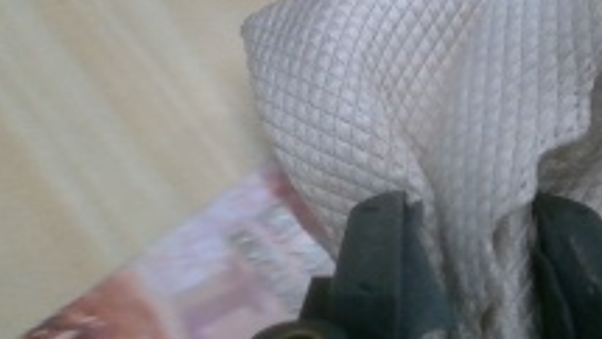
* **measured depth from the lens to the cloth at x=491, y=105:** 8.7 centimetres
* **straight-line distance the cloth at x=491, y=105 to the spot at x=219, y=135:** 7.5 centimetres
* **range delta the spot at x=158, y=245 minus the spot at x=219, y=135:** -2.1 centimetres
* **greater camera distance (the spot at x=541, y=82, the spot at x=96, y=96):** the spot at x=96, y=96
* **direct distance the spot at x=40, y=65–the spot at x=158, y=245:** 6.7 centimetres
